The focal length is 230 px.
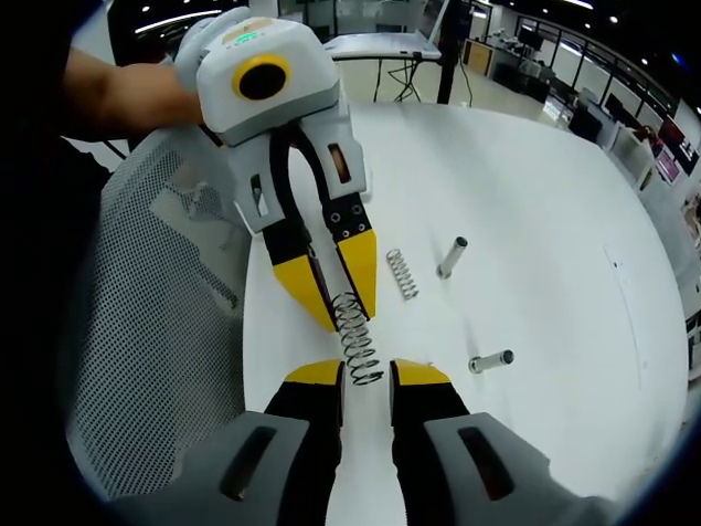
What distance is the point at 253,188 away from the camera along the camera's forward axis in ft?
0.405

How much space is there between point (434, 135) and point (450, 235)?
0.241 metres

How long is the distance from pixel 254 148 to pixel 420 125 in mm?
392

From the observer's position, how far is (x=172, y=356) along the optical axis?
6.45 inches

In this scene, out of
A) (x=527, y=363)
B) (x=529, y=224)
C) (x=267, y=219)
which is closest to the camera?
(x=267, y=219)

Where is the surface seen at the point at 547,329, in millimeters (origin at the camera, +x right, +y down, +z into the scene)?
(221, 77, 187)

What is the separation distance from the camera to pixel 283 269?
124 millimetres

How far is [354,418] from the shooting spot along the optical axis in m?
0.169

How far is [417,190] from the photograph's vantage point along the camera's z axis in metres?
0.295

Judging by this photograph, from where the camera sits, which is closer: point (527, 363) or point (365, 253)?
point (365, 253)

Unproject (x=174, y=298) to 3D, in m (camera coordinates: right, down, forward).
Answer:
(-0.184, 0.038, 0.193)

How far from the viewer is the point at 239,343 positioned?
0.948 ft

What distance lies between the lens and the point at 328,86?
95 millimetres

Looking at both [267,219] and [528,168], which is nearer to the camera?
[267,219]

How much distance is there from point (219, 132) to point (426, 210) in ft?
0.804

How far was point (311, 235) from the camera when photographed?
266 millimetres

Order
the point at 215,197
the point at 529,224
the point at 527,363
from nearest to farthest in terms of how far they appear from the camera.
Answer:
1. the point at 527,363
2. the point at 529,224
3. the point at 215,197

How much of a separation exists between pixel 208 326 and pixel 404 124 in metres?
0.471

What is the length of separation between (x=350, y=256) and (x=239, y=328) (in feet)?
0.855

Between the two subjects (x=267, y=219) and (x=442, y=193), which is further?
(x=442, y=193)

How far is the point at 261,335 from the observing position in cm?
21.1

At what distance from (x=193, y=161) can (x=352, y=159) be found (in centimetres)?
26.2

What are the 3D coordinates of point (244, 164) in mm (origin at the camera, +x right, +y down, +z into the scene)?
(-63, -58, 120)
